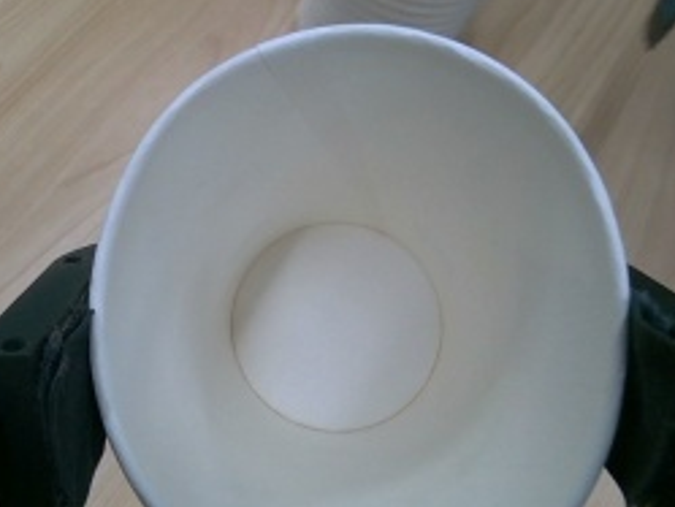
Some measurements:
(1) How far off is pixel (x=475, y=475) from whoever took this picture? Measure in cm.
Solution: 8.9 centimetres from the camera.
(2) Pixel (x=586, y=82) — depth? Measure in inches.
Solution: About 12.5 inches from the camera.
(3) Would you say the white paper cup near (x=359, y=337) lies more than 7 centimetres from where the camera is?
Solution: yes
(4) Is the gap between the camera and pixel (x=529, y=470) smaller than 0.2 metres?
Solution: yes
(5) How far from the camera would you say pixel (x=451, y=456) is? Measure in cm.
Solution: Depth: 9.6 centimetres.
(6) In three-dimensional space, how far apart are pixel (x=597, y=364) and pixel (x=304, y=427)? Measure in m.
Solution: That's roughly 0.066 metres.
